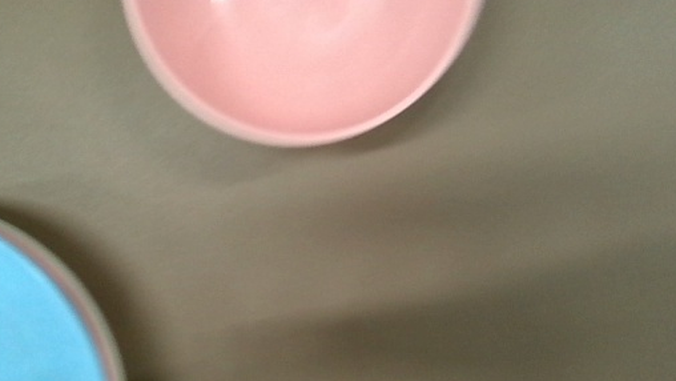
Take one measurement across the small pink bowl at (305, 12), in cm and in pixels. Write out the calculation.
Real size ≈ 13.1 cm
Opposite edges: (128, 26), (474, 26)
Size in pixels = 474 - 128 = 346 px
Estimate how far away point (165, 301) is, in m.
0.268
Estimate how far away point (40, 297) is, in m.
0.256
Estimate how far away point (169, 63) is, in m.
0.201
